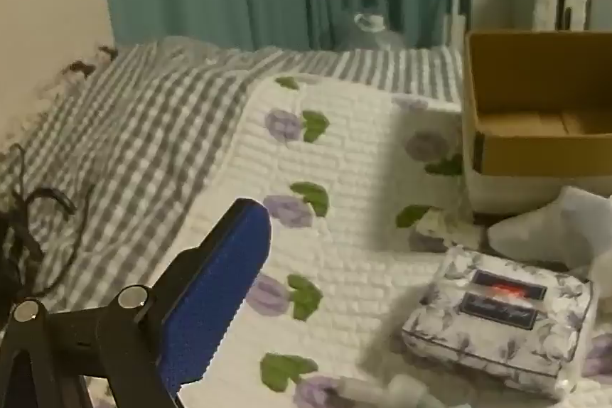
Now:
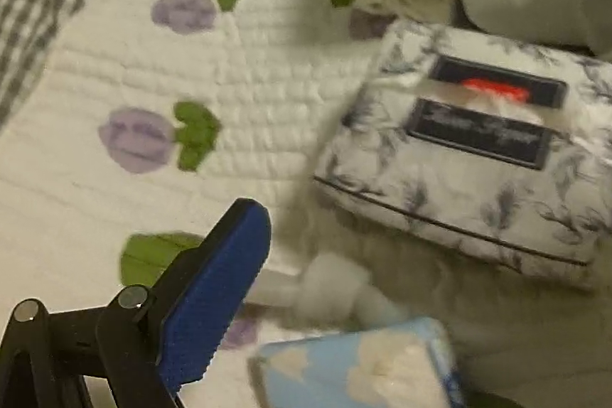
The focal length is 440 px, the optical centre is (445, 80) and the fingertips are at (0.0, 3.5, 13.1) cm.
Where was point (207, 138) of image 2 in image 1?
[313, 301]
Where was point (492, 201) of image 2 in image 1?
[505, 345]
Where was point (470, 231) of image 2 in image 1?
[492, 360]
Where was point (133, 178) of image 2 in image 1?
[260, 317]
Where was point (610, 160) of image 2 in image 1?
[567, 325]
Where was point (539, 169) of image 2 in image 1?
[530, 329]
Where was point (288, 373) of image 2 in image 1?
out of view
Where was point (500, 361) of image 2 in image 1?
out of view
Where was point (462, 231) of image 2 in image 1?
[488, 360]
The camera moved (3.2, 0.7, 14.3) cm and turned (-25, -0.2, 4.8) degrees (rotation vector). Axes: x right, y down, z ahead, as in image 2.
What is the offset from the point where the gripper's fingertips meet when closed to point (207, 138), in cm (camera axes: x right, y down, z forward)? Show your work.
Same point in image 1: (313, 301)
Lens distortion: too large to triangulate
Depth by eye ≈ 20.7 cm
Right of the camera ≈ -12.6 cm
Down from the camera ≈ 3.1 cm
Offset = (right, down, depth) − fingertips = (-12.6, 3.1, 20.7) − (0.0, 3.5, 13.1) = (-12.6, -0.4, 7.6) cm
Would closing now pinch that exact spot? no
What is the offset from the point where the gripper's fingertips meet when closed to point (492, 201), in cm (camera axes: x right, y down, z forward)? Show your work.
Same point in image 1: (505, 345)
Lens distortion: too large to triangulate
Depth by eye ≈ 14.1 cm
Right of the camera ≈ 1.6 cm
Down from the camera ≈ 4.0 cm
Offset = (right, down, depth) − fingertips = (1.6, 4.0, 14.1) − (0.0, 3.5, 13.1) = (1.6, 0.5, 1.0) cm
Would closing now pinch that exact spot? maybe
